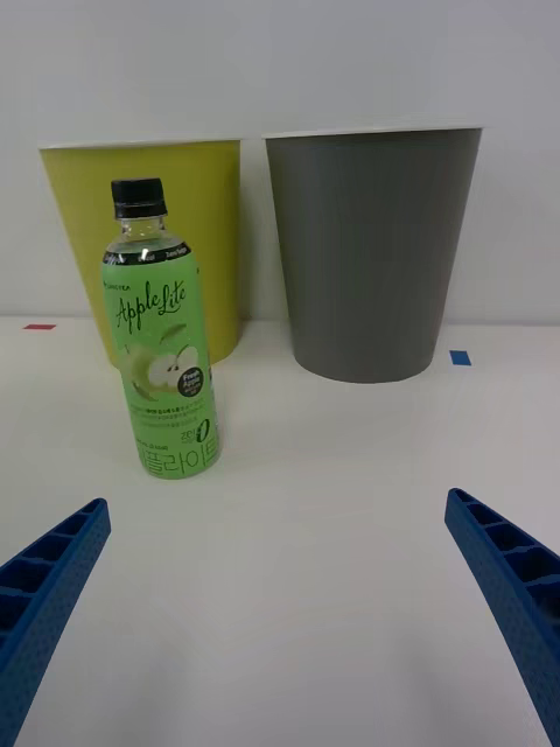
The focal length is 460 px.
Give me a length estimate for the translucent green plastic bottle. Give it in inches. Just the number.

8.1

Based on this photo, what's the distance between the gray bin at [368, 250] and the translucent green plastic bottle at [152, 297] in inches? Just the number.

8.2

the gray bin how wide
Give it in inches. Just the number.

6.5

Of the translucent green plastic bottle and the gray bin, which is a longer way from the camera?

gray bin

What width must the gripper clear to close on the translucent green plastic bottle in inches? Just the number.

2.3

